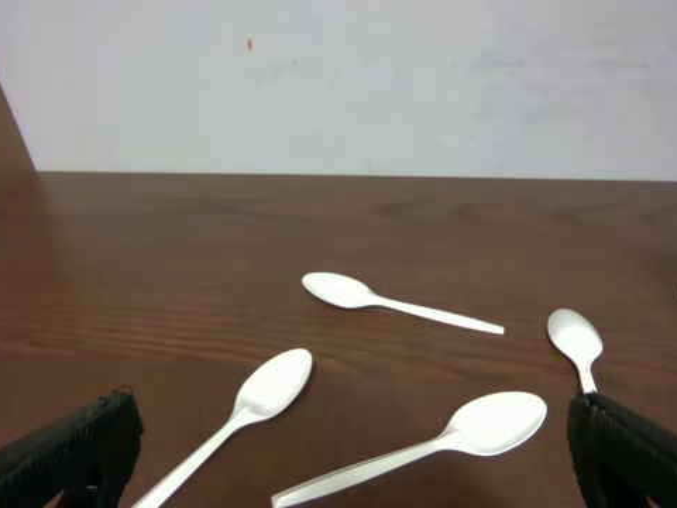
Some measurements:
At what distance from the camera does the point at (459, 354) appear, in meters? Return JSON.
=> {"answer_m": 0.331}
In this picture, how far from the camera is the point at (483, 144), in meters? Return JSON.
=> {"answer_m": 0.564}
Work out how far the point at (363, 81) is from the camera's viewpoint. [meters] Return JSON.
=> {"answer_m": 0.544}
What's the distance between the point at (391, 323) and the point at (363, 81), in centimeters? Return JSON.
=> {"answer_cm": 31.8}
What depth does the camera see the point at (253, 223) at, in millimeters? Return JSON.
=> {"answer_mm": 515}
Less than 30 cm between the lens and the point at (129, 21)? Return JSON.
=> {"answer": false}
